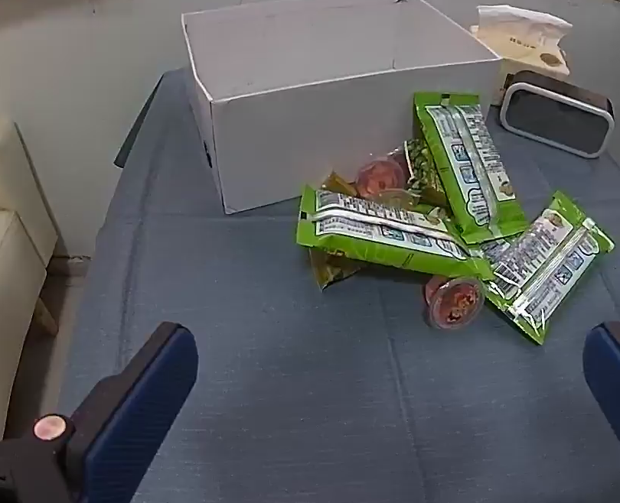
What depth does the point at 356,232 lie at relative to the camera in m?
0.330

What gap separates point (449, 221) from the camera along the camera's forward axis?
0.392 metres

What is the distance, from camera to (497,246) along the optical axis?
0.385m

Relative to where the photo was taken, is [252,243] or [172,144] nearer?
[252,243]

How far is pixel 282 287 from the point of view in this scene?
0.379 meters

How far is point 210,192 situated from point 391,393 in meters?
0.255

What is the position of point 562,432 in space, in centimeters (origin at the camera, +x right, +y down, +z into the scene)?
(17.5, 13.8, 28.9)

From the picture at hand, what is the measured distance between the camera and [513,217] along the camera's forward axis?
396mm

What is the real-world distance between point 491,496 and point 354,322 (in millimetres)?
164

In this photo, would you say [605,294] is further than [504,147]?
No

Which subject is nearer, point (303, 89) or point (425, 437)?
point (425, 437)

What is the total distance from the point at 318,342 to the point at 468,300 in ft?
0.383

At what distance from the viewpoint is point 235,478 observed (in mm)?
281

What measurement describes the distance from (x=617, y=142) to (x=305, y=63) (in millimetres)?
730

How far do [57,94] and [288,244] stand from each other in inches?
24.27

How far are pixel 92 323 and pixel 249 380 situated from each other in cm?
14.0

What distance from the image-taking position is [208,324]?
1.171ft

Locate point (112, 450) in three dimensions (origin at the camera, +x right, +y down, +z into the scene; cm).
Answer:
(-3.7, 3.7, 7.6)

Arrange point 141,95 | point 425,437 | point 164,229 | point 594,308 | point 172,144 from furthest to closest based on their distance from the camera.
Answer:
point 141,95
point 172,144
point 164,229
point 594,308
point 425,437

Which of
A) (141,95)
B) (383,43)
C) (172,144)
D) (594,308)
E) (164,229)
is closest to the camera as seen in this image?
(594,308)

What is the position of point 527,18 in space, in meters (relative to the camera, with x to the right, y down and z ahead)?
(0.259, -0.281, 0.476)

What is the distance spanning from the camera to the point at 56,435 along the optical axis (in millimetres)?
73

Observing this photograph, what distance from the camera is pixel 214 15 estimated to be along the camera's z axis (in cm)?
47.5
